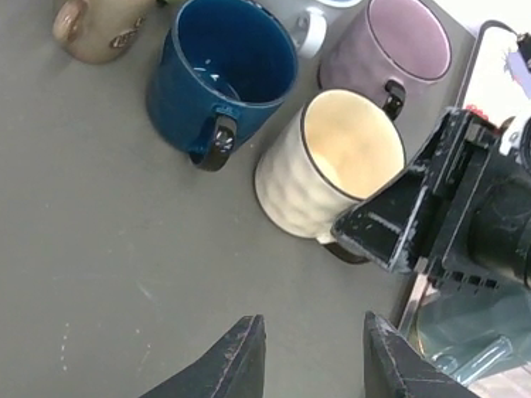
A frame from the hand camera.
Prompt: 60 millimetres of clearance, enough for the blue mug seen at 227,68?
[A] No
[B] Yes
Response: A

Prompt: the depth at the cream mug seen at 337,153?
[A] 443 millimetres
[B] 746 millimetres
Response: A

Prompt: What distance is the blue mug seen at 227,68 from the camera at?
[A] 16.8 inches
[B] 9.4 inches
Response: A

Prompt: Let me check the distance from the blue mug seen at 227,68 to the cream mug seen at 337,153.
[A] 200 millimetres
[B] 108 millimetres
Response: B

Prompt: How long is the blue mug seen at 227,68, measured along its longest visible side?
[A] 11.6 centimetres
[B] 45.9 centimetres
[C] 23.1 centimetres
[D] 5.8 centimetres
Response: A

